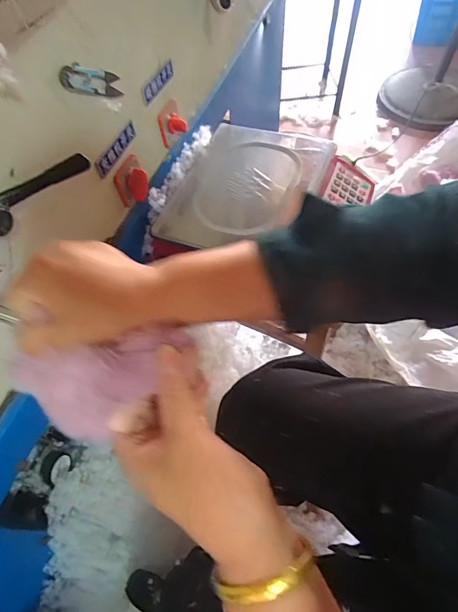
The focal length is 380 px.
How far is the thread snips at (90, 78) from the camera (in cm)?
46.9
